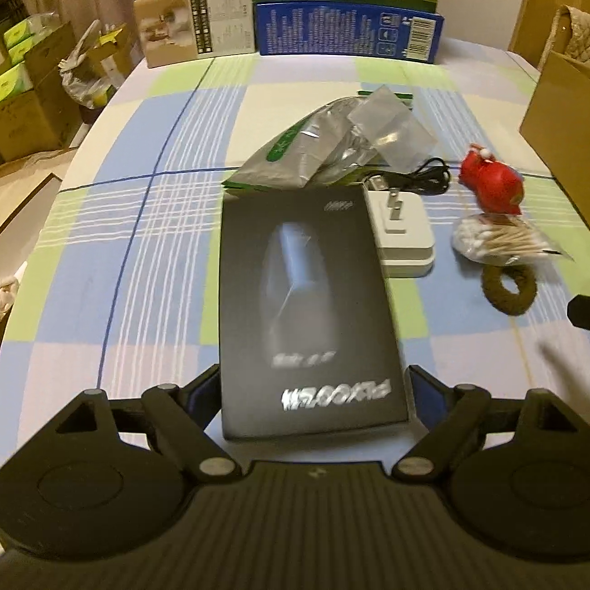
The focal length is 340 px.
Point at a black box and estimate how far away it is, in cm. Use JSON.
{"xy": [309, 353], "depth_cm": 13.8}
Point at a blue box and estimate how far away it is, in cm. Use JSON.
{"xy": [287, 27], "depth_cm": 38.8}
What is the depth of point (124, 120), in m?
0.340
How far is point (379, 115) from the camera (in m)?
0.266
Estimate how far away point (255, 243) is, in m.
0.161
